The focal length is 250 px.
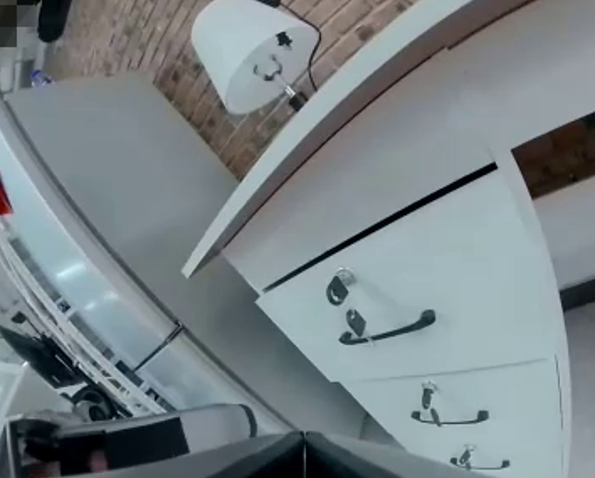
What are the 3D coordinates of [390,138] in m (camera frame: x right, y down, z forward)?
(0.067, -0.076, 0.185)

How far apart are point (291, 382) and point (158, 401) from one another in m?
0.625

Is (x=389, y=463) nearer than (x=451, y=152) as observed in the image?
Yes

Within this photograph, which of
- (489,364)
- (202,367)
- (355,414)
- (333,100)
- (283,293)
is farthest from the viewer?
(355,414)

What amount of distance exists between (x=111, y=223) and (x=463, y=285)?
65.9 centimetres

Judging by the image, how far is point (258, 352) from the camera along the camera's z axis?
0.600m

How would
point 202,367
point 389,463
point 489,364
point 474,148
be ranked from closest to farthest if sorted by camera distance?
point 389,463 < point 474,148 < point 489,364 < point 202,367

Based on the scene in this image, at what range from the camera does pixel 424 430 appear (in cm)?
31.5

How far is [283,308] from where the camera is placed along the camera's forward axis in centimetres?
32.1

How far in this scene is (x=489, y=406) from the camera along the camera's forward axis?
0.225 metres

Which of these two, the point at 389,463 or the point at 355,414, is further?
the point at 355,414

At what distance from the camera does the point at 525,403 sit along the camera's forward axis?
19.6 cm

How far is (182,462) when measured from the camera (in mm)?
55

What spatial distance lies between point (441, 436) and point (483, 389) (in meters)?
0.174

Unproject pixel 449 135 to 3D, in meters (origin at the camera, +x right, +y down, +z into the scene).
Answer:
(0.102, -0.076, 0.161)

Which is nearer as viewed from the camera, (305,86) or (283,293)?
(283,293)

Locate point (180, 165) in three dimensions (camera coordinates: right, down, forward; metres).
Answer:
(-0.352, -0.234, 0.761)

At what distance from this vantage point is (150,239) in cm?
57.1

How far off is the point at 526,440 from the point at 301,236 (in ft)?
1.428

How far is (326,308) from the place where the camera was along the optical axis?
0.277m

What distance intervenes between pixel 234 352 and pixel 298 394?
0.224 meters

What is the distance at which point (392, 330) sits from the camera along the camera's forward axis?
22.4 centimetres

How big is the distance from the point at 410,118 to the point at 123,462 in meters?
0.269
